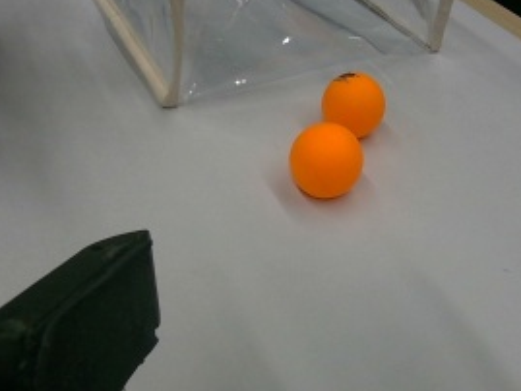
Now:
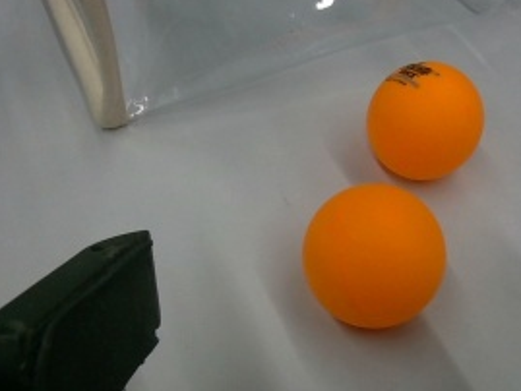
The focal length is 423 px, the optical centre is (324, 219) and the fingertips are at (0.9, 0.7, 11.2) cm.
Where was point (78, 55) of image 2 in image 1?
[143, 66]
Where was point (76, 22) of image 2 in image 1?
[140, 47]
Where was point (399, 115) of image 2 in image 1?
[339, 96]
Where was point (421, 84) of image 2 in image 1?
[350, 81]
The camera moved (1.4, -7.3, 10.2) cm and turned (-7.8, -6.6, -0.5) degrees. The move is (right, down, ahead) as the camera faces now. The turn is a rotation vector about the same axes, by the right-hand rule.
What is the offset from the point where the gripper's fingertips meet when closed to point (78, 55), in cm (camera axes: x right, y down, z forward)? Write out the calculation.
In image 1: (143, 66)
Lens distortion: small
With the camera's turn undone = (143, 66) rotated by (7.8, 6.6, 0.5) degrees = (191, 4)
Disparity in x = 191 - 78 = 113 px
Pixels from centre = 191 - 324 = -133 px
Depth = (focal length * move right - pixels from centre * move ahead) / disparity = (423 * 1.4 - (-133) * 10.2) / 113 = (592.2 - (-1356.6)) / 113 = 1948.8 / 113 = 17.2 cm
Right of the camera: about -10.1 cm
Down from the camera: about -6.8 cm
Offset = (right, down, depth) - fingertips = (-10.1, -6.8, 17.2) - (0.9, 0.7, 11.2) = (-11.0, -7.5, 6.0) cm
Between the fingers? no
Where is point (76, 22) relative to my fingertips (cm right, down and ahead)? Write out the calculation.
In image 1: (140, 47)
Lens distortion: small
With the camera's turn undone = (140, 47) rotated by (7.8, 6.6, 0.5) degrees = (187, -17)
Disparity in x = 187 - 76 = 111 px
Pixels from centre = 187 - 324 = -137 px
Depth = (focal length * move right - pixels from centre * move ahead) / disparity = (423 * 1.4 - (-137) * 10.2) / 111 = (592.2 - (-1397.4)) / 111 = 1989.6 / 111 = 17.9 cm
Right of the camera: about -10.6 cm
Down from the camera: about -8.5 cm
Offset = (right, down, depth) - fingertips = (-10.6, -8.5, 17.9) - (0.9, 0.7, 11.2) = (-11.5, -9.2, 6.7) cm
Between the fingers? no
